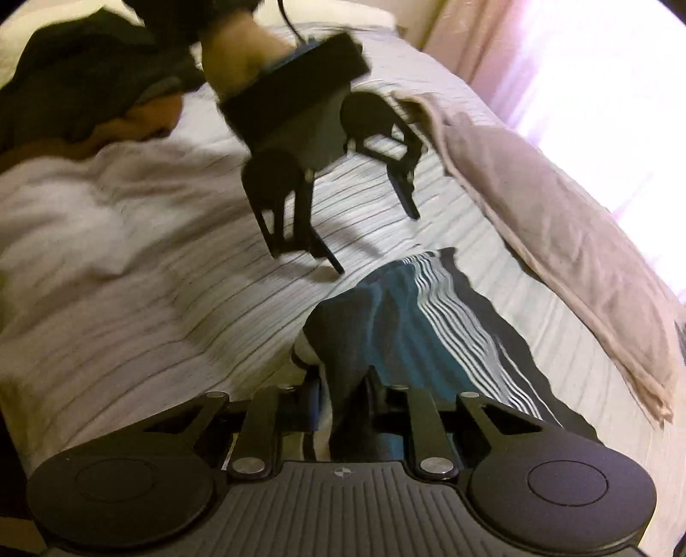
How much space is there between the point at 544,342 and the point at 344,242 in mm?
203

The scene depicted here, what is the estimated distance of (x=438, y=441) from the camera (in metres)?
0.064

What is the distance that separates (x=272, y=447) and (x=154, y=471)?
1.04 inches

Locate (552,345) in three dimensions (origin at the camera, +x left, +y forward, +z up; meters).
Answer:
(-0.201, 0.248, -0.047)

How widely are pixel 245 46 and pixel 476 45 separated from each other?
5.140 feet

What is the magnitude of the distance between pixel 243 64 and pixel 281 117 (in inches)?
2.19

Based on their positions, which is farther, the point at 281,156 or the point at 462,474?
the point at 281,156

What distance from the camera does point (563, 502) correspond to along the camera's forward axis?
3.8 centimetres

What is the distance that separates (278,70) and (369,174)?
0.660 ft

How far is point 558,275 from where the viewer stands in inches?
12.60

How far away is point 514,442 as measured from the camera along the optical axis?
58mm

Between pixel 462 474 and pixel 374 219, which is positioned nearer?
pixel 462 474

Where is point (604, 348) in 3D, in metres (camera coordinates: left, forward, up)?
(-0.316, 0.277, -0.064)

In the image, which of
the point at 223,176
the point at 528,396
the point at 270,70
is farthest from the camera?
the point at 223,176

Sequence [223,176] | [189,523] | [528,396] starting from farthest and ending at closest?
1. [223,176]
2. [528,396]
3. [189,523]

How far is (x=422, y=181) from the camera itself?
1.128 ft

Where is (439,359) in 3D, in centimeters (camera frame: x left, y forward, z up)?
(-6.1, 18.4, -3.9)

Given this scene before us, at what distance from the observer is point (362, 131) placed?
181 mm

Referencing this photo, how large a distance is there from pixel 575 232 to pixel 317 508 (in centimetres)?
44.2

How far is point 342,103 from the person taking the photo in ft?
0.541

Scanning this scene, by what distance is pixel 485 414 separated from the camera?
7.2cm

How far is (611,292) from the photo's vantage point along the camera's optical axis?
0.310 m

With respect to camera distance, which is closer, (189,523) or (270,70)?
(189,523)
